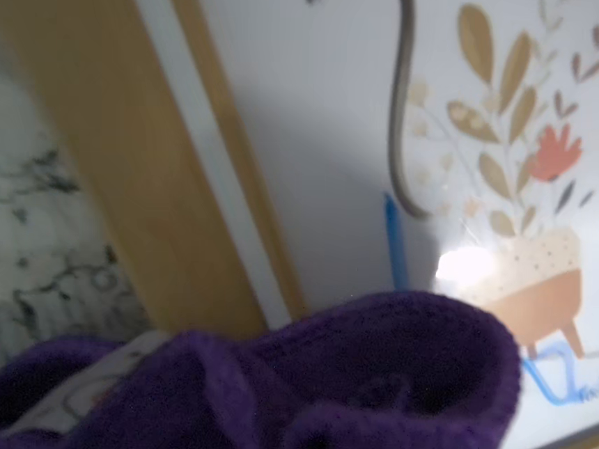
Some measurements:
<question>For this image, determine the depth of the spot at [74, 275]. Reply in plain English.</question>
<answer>The spot at [74, 275] is at a depth of 97 mm.</answer>
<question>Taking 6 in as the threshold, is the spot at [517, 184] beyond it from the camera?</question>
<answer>no</answer>
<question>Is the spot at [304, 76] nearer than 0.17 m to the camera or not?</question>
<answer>yes</answer>
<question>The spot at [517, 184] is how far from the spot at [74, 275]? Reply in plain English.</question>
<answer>The segment joining the spot at [74, 275] and the spot at [517, 184] has a length of 91 mm.</answer>
